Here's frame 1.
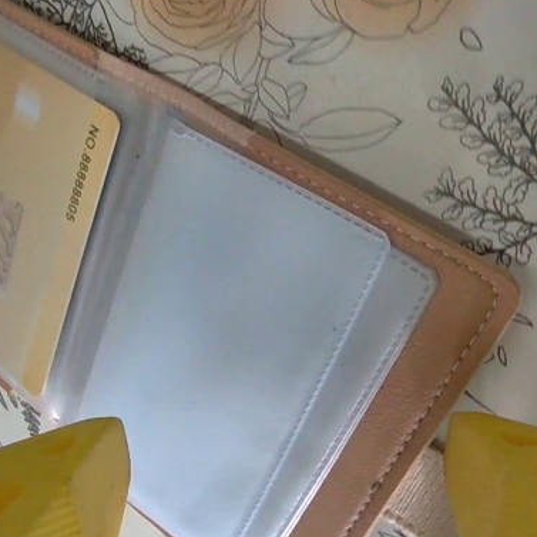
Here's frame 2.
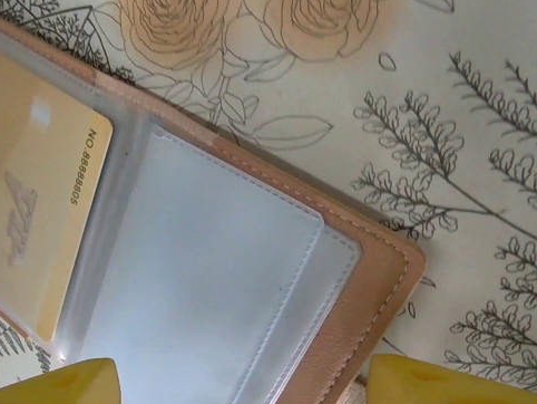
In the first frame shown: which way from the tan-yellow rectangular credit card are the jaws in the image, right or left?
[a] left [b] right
b
